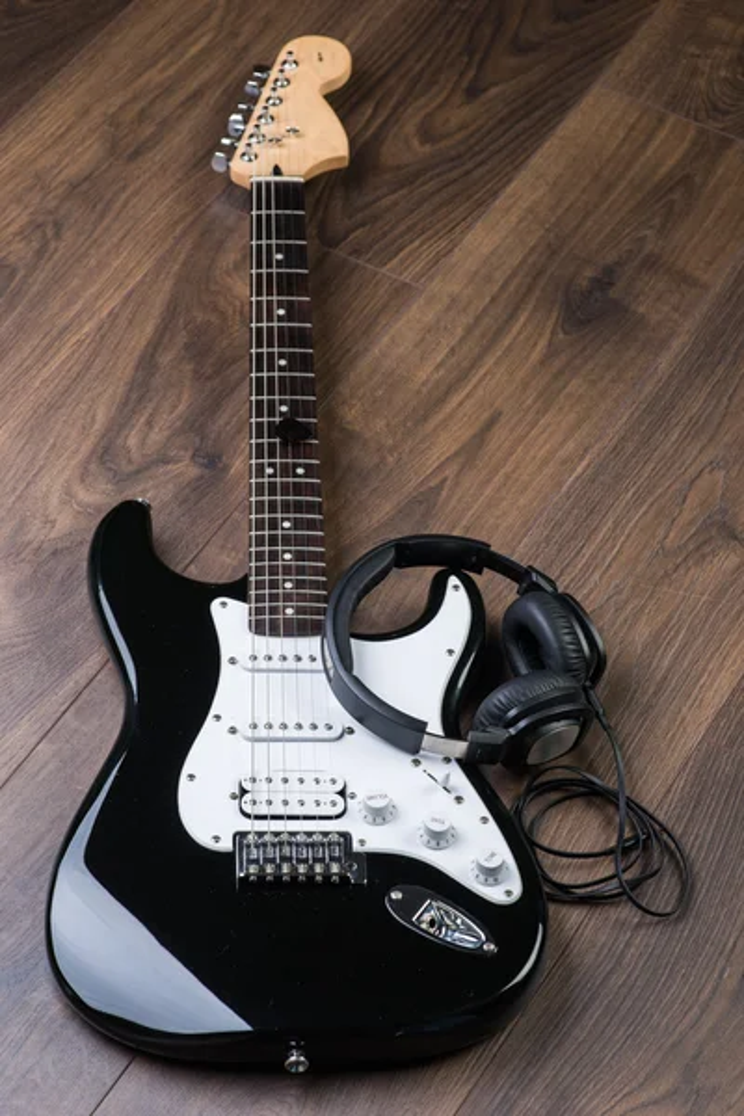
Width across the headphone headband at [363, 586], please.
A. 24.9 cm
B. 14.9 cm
B
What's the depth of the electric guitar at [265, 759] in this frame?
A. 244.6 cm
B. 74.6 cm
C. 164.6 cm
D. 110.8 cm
C
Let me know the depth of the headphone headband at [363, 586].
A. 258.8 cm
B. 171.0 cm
B
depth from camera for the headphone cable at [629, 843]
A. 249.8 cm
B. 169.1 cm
B
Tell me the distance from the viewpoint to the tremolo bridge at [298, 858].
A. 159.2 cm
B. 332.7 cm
A
